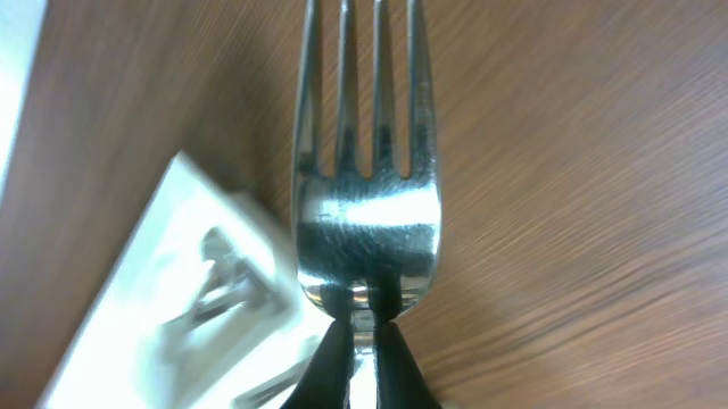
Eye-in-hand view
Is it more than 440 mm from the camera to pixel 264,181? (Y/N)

N

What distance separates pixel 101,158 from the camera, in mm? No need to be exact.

320

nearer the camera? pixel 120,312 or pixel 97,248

pixel 120,312

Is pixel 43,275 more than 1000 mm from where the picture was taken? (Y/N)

N

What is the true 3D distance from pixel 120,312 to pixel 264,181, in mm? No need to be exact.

170

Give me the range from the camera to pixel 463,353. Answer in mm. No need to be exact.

243

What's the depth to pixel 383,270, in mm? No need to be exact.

76

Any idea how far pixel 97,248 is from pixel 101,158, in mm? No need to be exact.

105

